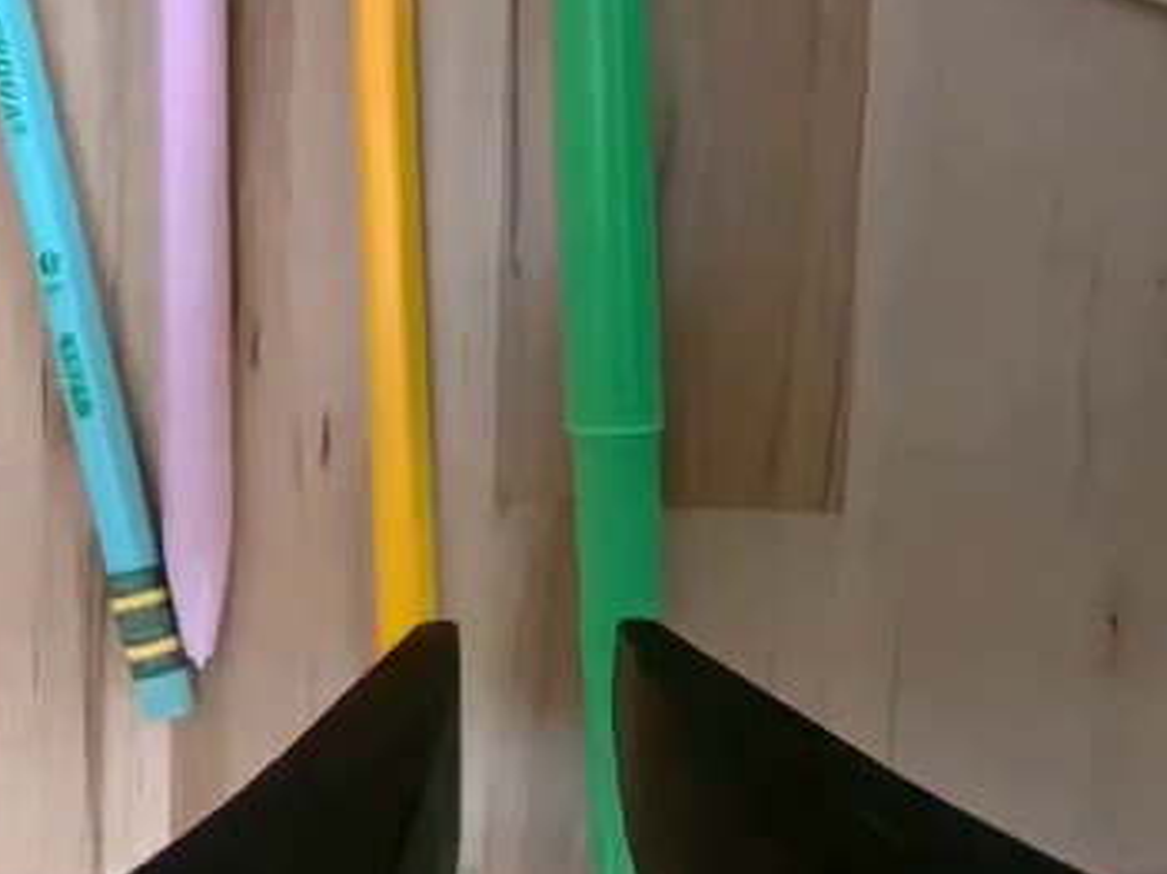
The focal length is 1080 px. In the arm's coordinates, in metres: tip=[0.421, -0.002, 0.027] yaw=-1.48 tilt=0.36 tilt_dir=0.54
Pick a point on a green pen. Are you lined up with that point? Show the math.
Green pen: at (600, 314)
Where the gripper would land: (567, 618)
Error right in the image ≈ 0.004 m
Error up in the image ≈ 0.039 m
Image right, in the arm's axes = (cos(yaw), sin(yaw)) = (cos(-1.48), sin(-1.48)) = (0.091, -0.996)
Image up, in the arm's axes = (-sin(yaw), cos(yaw)) = (0.996, 0.091)
Move = error right × image right + error up × image up = 0.004 × (0.091, -0.996) + 0.039 × (0.996, 0.091) = (0.039, 0.000) m
Target = tip + move = (0.421, -0.002) + (0.039, 0.000) = (0.460, -0.002) m
Distance to move = √(0.039² + 0.000²) = 0.039 m
Lined up (within 0.02 m)? 0.039 ≥ 0.02, so no
